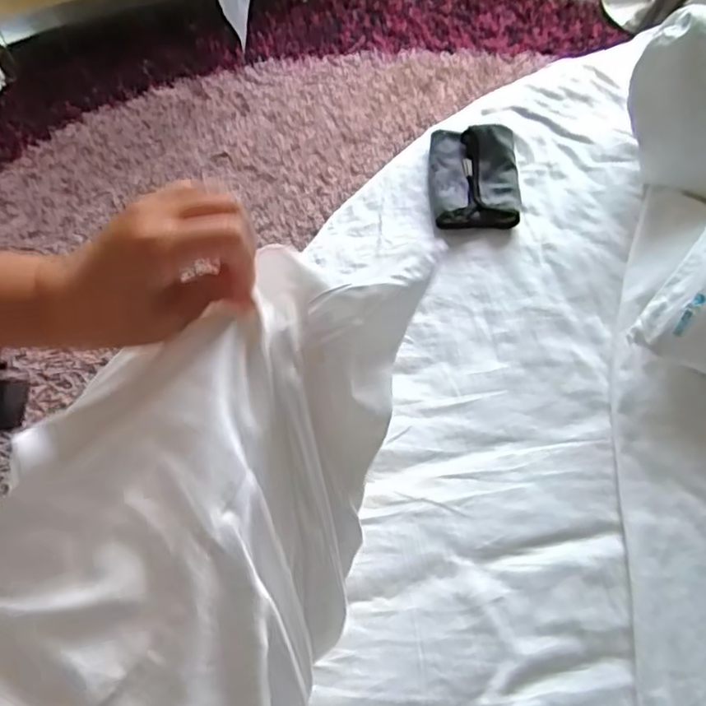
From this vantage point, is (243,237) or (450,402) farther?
(450,402)

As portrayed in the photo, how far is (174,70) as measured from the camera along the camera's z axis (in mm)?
1522

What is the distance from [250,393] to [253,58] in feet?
4.853

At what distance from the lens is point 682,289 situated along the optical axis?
62.7 centimetres

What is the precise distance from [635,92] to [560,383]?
371 mm

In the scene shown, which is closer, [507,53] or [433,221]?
[433,221]

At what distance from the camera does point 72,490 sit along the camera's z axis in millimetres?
292

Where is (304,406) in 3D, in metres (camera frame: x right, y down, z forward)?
(-0.025, 0.028, 0.322)

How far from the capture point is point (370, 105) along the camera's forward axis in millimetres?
1519

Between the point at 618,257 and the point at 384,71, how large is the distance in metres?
1.080

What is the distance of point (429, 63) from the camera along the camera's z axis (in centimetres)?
163.4

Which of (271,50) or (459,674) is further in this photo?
(271,50)

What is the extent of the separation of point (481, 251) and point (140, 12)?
1.198 meters

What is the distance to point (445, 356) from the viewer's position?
0.684m

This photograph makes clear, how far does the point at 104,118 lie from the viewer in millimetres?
1432

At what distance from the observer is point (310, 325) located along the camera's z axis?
12.94 inches

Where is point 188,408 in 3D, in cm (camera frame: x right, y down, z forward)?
(-7.9, 2.7, 29.6)

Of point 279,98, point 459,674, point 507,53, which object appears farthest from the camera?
point 507,53

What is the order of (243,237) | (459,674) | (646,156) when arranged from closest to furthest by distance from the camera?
(243,237) → (459,674) → (646,156)

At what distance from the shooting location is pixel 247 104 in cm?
150.8

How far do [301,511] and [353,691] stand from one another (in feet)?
0.967

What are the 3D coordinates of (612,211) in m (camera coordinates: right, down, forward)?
(0.328, -0.178, 0.780)

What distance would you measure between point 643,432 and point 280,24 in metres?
1.483
